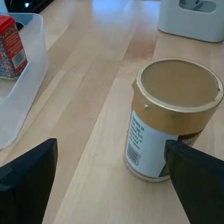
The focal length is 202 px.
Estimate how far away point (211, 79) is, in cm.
14.2
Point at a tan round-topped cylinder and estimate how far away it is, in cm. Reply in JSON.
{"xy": [170, 118], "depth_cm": 13.0}
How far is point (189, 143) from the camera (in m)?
0.151
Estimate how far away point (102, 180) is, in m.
0.209
